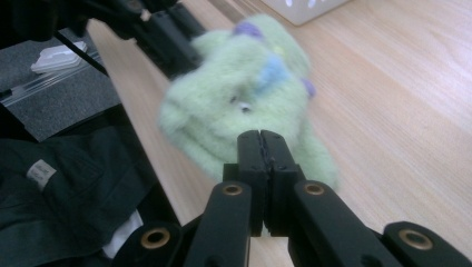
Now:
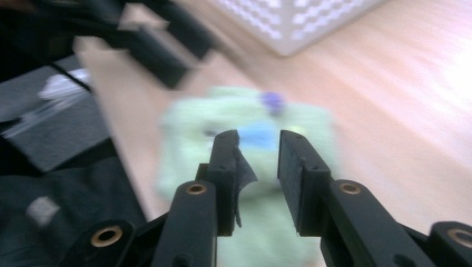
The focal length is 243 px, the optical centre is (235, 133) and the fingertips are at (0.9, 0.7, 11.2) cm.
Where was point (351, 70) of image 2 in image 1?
[362, 41]
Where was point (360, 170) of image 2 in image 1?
[368, 135]
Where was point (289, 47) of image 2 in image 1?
[301, 16]
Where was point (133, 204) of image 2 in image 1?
[135, 169]
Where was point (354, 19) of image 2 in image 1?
out of view
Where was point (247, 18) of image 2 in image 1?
out of view
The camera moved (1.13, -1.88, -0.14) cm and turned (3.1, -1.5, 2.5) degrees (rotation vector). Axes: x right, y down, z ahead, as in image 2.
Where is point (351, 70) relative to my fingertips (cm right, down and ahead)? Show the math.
Match in image 1: (362, 41)
Lens distortion: small
With the camera's turn undone = (362, 41) rotated by (-3.1, 1.5, -2.5) degrees = (364, 49)
Shift in y = 49 - 70 = -21 px
Pixels from centre = 49 - 133 = -84 px
Depth = (focal length · move down - pixels from centre · move ahead) / shift = (243 · (-1.88) - (-84) · (-0.14)) / (-21) = (-456.84 - 11.76) / (-21) = -468.6 / (-21) = 22.3 cm
Right of the camera = (x - centre x) · depth / focal length = (351 - 235) · 22.3 / 243 = 10.6 cm
Down from the camera = (y - centre y) · depth / focal length = (70 - 133) · 22.3 / 243 = -5.8 cm
From the fingertips = (right, down, depth) - fingertips = (10.6, -5.8, 22.3) - (0.9, 0.7, 11.2) = (9.7, -6.5, 11.1) cm
Between the fingers? no
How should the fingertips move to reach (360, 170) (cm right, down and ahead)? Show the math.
Match in image 1: (368, 135)
Lens distortion: small
With the camera's turn undone = (368, 135) rotated by (-3.1, 1.5, -2.5) degrees = (377, 142)
Shift in y = 142 - 170 = -28 px
Pixels from centre = 142 - 133 = 9 px
Depth = (focal length · move down - pixels from centre · move ahead) / shift = (243 · (-1.88) - 9 · (-0.14)) / (-28) = (-456.84 - (-1.26)) / (-28) = -455.58 / (-28) = 16.3 cm
Right of the camera = (x - centre x) · depth / focal length = (360 - 235) · 16.3 / 243 = 8.4 cm
Down from the camera = (y - centre y) · depth / focal length = (170 - 133) · 16.3 / 243 = 2.5 cm
From the fingertips = (right, down, depth) - fingertips = (8.4, 2.5, 16.3) - (0.9, 0.7, 11.2) = (7.5, 1.8, 5.1) cm
Between the fingers? no
